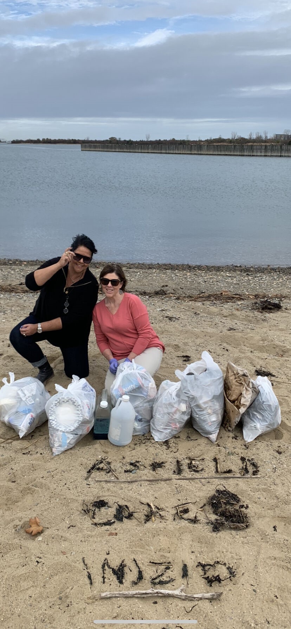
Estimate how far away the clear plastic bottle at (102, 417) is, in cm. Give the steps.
Edge pixels: (105, 389), (99, 439)
Real size: about 38.1 cm
Size in the image = sqrt((105 - 99)^2 + (439 - 389)^2) = 50 px
Focal length: about 430 px
Depth = focal length * real size / size in the image = 430 * 38.1 / 50 = 327.7 cm
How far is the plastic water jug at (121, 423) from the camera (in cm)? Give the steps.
Edge pixels: (126, 394), (118, 446)
Real size: about 37.2 cm
Size in the image = sqrt((126 - 118)^2 + (446 - 394)^2) = 53 px
Depth = focal length * real size / size in the image = 430 * 37.2 / 53 = 301.8 cm
